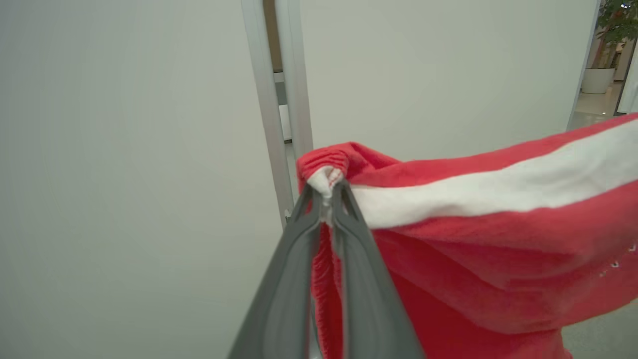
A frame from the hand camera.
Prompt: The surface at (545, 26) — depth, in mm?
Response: 567 millimeters

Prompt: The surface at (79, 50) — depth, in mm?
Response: 303 millimeters

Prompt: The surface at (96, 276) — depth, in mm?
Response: 402 millimeters

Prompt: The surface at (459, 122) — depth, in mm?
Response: 588 millimeters

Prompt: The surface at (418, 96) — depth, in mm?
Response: 517 millimeters

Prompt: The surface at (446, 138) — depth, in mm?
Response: 588 millimeters

